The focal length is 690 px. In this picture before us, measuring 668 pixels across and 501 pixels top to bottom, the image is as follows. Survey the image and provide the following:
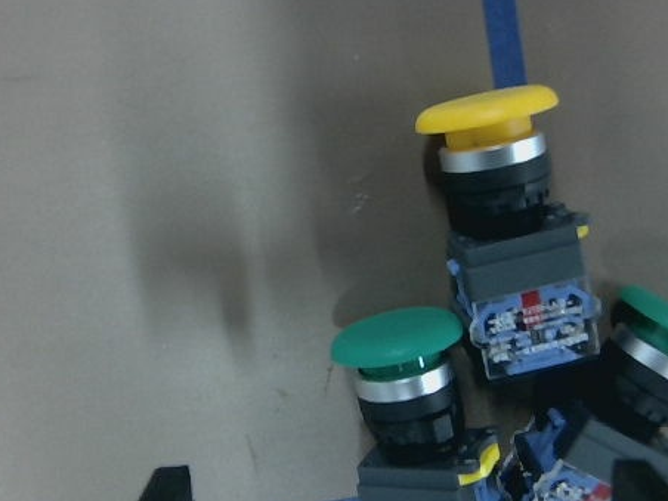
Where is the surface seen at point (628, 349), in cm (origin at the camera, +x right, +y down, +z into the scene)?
(8.5, 2.8, 19.7)

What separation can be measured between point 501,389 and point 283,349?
0.237 ft

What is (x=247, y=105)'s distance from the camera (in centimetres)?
20.5

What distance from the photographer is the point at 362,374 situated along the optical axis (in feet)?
0.639

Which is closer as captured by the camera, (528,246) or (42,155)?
(528,246)

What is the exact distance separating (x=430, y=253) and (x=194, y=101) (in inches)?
3.38

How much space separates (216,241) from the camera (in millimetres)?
211

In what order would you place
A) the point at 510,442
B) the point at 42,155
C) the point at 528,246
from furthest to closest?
the point at 510,442
the point at 42,155
the point at 528,246

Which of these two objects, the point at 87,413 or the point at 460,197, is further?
the point at 87,413

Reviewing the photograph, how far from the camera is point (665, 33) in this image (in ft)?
0.678

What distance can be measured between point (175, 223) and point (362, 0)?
88 millimetres

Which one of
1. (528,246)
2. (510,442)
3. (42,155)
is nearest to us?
(528,246)

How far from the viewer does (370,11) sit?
0.202 metres

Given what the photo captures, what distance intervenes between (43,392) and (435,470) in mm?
123

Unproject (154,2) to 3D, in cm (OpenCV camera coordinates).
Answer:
(-5.2, -7.3, 19.9)

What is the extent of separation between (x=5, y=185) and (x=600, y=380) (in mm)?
186

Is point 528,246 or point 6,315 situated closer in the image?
point 528,246

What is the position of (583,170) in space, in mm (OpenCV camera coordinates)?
(78, -25, 213)

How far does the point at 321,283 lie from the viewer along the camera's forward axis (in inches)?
8.47

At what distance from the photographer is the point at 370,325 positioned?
0.203m

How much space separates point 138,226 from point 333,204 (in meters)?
0.060

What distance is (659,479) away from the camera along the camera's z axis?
0.438ft

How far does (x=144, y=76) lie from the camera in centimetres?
20.2
